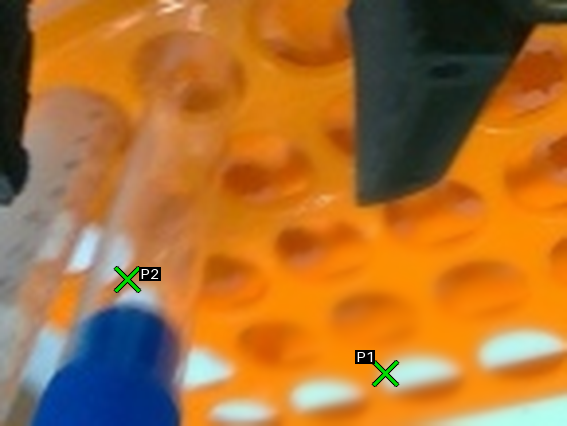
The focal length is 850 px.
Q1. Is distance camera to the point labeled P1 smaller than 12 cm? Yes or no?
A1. no

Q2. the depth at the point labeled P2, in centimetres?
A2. 10.2 cm

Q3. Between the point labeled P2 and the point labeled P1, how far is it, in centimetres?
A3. 10.4 cm

